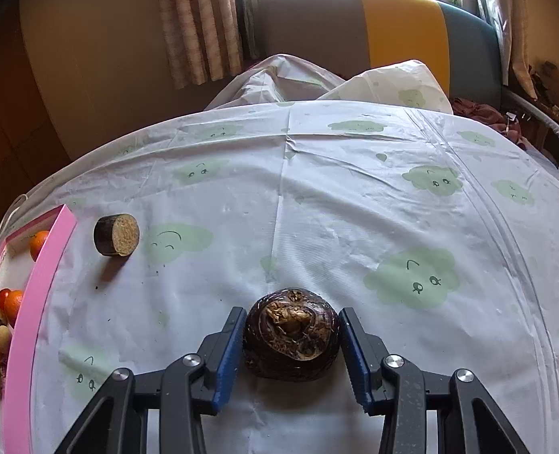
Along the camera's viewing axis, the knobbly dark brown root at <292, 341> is 9.5cm out.
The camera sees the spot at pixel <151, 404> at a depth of 5.9cm.
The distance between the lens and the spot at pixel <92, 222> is 22.7cm.
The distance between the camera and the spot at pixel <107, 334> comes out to 12.9cm.
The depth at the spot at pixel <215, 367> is 7.1cm.
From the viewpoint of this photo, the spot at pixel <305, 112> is 32.5cm away.
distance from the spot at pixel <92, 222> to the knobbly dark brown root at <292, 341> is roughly 26.5cm
